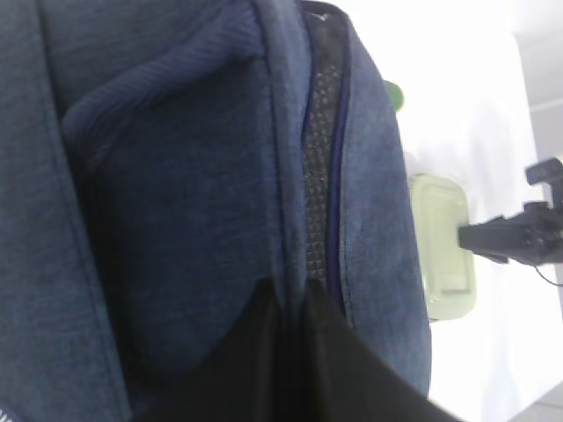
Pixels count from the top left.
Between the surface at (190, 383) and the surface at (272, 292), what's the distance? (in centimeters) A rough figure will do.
Close to 4 centimetres.
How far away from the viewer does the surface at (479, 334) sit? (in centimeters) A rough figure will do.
Roughly 51 centimetres.
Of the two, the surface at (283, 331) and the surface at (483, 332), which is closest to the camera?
Pretty sure it's the surface at (283, 331).
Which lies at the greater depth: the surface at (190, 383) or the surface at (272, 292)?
The surface at (272, 292) is further away.
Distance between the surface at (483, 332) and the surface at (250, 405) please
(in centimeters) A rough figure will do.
I get 53 centimetres.
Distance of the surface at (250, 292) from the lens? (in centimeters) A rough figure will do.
It's 10 centimetres away.
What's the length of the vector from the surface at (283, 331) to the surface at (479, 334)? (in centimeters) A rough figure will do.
Approximately 49 centimetres.
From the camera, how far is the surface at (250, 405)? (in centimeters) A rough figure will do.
Close to 6 centimetres.
